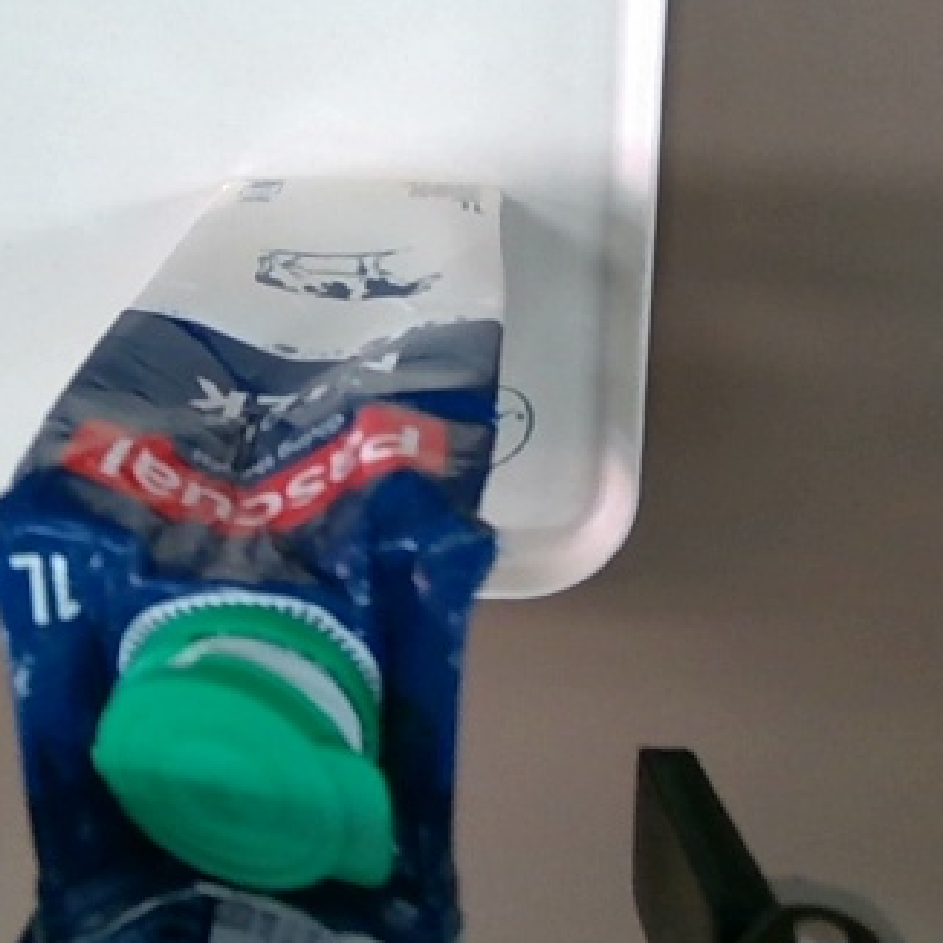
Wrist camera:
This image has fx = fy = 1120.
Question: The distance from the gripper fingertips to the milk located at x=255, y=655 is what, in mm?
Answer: 49 millimetres

